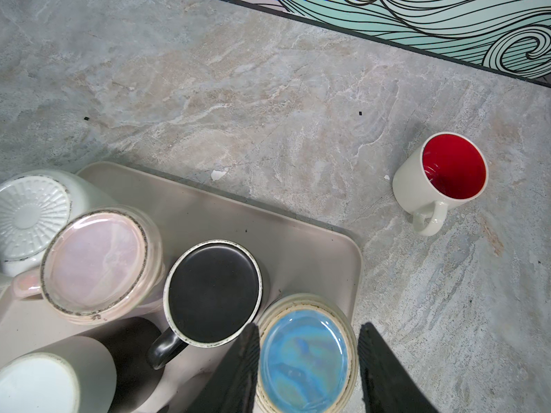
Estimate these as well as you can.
- For the beige tray near (309, 258), what's the left/right correction for the gripper? In cm, please.
= 0.4 to the right
- What's the approach distance from the fingertips to the white mug near (442, 177)? In cm, please.
= 25.5
- From the wrist camera, does the white mug near (442, 177) show up left or right of the gripper?
= right
- Find the left/right offset of the black mug near (212, 293) relative to the tips of the gripper. In cm, please.
= 7.9 to the left
- In the approach direction, what's the distance between the fingertips and the beige tray near (309, 258)? In cm, please.
= 18.3
- Tell me how much farther the gripper must advance to line up with the black mug near (212, 293). In cm, please.
= 8.2
